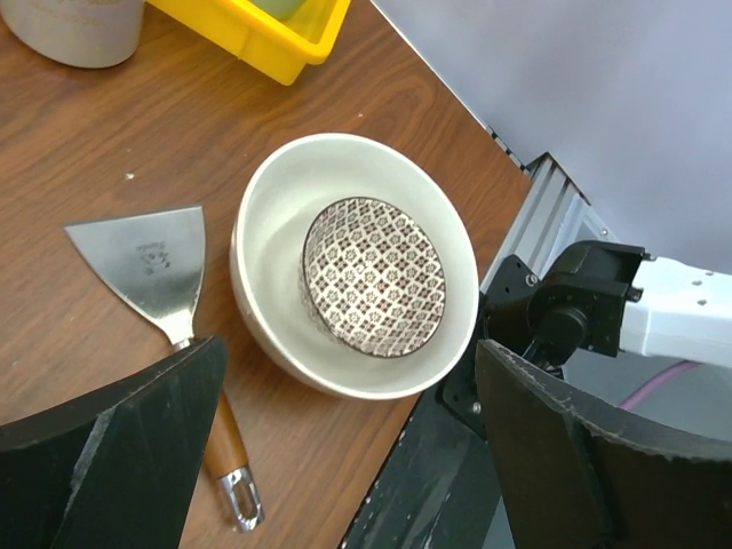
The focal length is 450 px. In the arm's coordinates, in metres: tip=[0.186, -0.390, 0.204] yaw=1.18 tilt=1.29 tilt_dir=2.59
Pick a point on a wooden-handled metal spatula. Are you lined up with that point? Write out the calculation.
Wooden-handled metal spatula: at (154, 275)
Spot straight below the gripper: (229, 408)
Offset right in the image ≈ -0.058 m
Offset up in the image ≈ 0.085 m
Image right, in the arm's axes = (cos(yaw), sin(yaw)) = (cos(1.18), sin(1.18)) = (0.381, 0.925)
Image up, in the arm's axes = (-sin(yaw), cos(yaw)) = (-0.925, 0.381)
Move = offset right · image right + offset up · image up = -0.058 · (0.381, 0.925) + 0.085 · (-0.925, 0.381) = (-0.101, -0.021) m
New position = tip + move = (0.186, -0.390) + (-0.101, -0.021) = (0.085, -0.411) m
Distance to move = √((-0.101)² + (-0.021)²) = 0.103 m
Lined up (within 0.02 m)? 0.103 ≥ 0.02, so no
